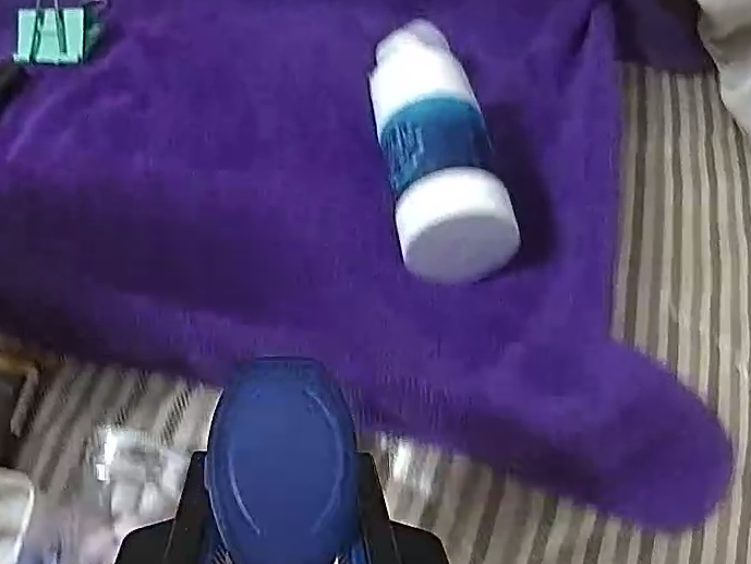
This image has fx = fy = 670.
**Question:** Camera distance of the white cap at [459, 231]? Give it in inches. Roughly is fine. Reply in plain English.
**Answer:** Maybe 7 in.

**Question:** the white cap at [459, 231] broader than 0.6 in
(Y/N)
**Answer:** Y.

